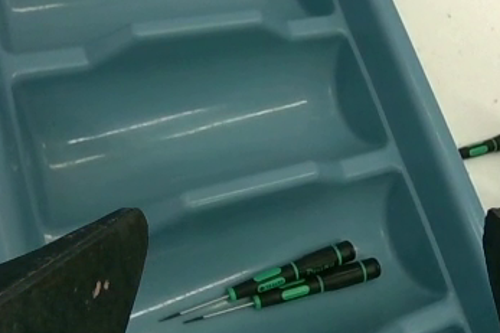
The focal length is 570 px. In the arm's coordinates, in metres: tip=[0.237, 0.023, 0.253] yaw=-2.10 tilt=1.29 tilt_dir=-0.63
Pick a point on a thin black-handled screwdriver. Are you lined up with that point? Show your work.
Thin black-handled screwdriver: at (362, 271)
Where the gripper would land if it went straight down: (191, 322)
Error right in the picture ≈ 0.121 m
Error up in the picture ≈ 0.041 m
Picture right, in the arm's axes = (cos(yaw), sin(yaw)) = (cos(-2.10), sin(-2.10)) = (-0.505, -0.863)
Picture up, in the arm's axes = (-sin(yaw), cos(yaw)) = (0.863, -0.505)
Move = error right * picture right + error up * picture up = 0.121 * (-0.505, -0.863) + 0.041 * (0.863, -0.505) = (-0.026, -0.125) m
Goal = tip + move = (0.237, 0.023) + (-0.026, -0.125) = (0.211, -0.102) m
Length of the move = sqrt((-0.026)^2 + (-0.125)^2) = 0.128 m
Lined up (within 0.02 m)? 0.128 >= 0.02, so no
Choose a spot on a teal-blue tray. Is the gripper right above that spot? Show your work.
Teal-blue tray: at (173, 33)
Where the gripper would land if it went straight down: (191, 322)
Error right in the picture ≈ -0.037 m
Error up in the picture ≈ 0.180 m
Picture right, in the arm's axes = (cos(yaw), sin(yaw)) = (cos(-2.10), sin(-2.10)) = (-0.505, -0.863)
Picture up, in the arm's axes = (-sin(yaw), cos(yaw)) = (0.863, -0.505)
Move = error right * picture right + error up * picture up = -0.037 * (-0.505, -0.863) + 0.180 * (0.863, -0.505) = (0.174, -0.059) m
Goal = tip + move = (0.237, 0.023) + (0.174, -0.059) = (0.411, -0.036) m
Length of the move = sqrt(0.174^2 + (-0.059)^2) = 0.184 m
Lined up (within 0.02 m)? 0.184 >= 0.02, so no
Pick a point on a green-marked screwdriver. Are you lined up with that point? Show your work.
Green-marked screwdriver: at (342, 251)
Where the gripper would land if it went straight down: (191, 322)
Error right in the picture ≈ 0.105 m
Error up in the picture ≈ 0.054 m
Picture right, in the arm's axes = (cos(yaw), sin(yaw)) = (cos(-2.10), sin(-2.10)) = (-0.505, -0.863)
Picture up, in the arm's axes = (-sin(yaw), cos(yaw)) = (0.863, -0.505)
Move = error right * picture right + error up * picture up = 0.105 * (-0.505, -0.863) + 0.054 * (0.863, -0.505) = (-0.006, -0.118) m
Goal = tip + move = (0.237, 0.023) + (-0.006, -0.118) = (0.231, -0.095) m
Length of the move = sqrt((-0.006)^2 + (-0.118)^2) = 0.118 m
Lined up (within 0.02 m)? 0.118 >= 0.02, so no
